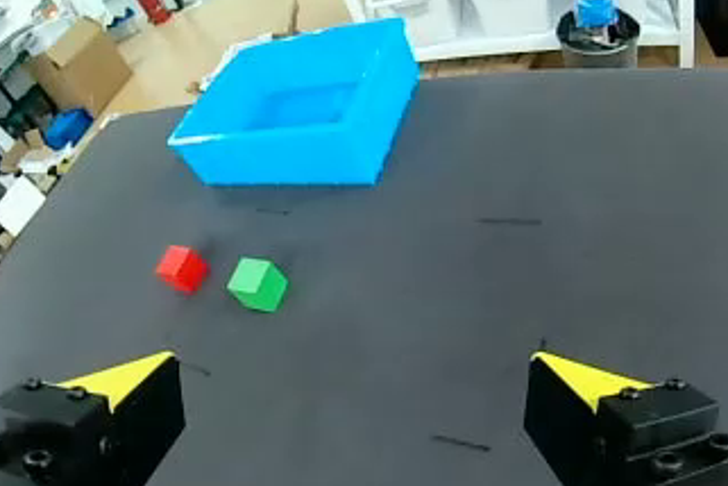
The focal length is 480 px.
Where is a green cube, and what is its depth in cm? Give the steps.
Location: (261, 285)
Opposite edges: (235, 272), (284, 297)
Apparent size = sqrt((284 - 235)**2 + (297 - 272)**2) = 55 px
True size ~ 4.2 cm
Distance from the camera = focal length * true size / apparent size = 480 * 4.2 / 55 = 36.7 cm
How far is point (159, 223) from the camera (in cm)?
50.2
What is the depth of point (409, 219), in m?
0.38
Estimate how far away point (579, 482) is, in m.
0.08
